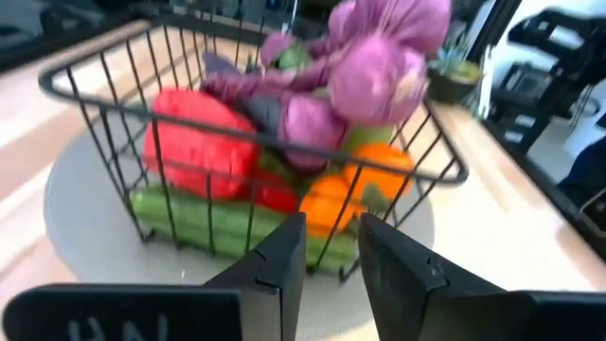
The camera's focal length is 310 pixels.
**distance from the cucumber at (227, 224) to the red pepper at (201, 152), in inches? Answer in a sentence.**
It's about 2.2 inches.

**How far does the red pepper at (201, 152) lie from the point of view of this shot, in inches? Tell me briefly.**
About 8.0 inches from the camera.

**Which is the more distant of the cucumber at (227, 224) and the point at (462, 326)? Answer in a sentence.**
That's the cucumber at (227, 224).

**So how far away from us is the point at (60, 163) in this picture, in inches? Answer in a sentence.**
That's 10.7 inches.

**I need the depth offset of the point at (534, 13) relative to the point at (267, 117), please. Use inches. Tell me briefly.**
By about 24.7 inches.

